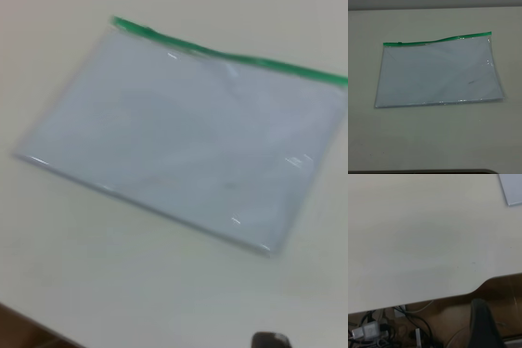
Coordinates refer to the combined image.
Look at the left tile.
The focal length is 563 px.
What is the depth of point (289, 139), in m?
0.61
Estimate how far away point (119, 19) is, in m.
0.72
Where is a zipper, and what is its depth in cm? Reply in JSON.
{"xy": [240, 58], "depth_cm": 67.4}
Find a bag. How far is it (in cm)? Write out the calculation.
Pixel: (181, 139)
Opposite edges: (74, 75), (316, 170)
Apparent size = sqrt((316 - 74)^2 + (170 - 75)^2) = 260 px
Physical size: about 30.5 cm
Distance from the camera = focal length * physical size / apparent size = 563 * 30.5 / 260 = 66.0 cm
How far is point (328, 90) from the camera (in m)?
0.64
